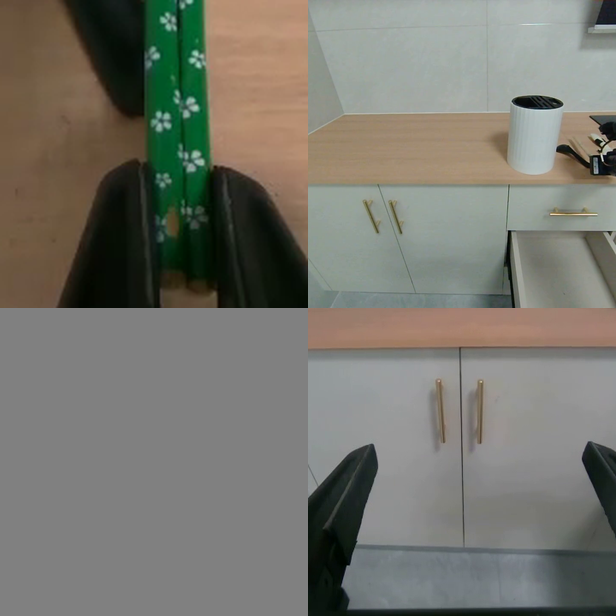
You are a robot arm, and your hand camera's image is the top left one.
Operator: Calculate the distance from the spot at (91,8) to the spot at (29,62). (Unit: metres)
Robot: Around 0.022 m, point to point.
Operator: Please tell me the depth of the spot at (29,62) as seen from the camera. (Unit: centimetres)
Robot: The camera is 17.5 cm from the spot at (29,62).
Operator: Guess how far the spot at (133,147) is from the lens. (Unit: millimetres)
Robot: Maybe 168 mm.
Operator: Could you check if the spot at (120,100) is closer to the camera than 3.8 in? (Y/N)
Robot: N.
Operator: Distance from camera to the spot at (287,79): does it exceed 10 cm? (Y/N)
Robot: Y.
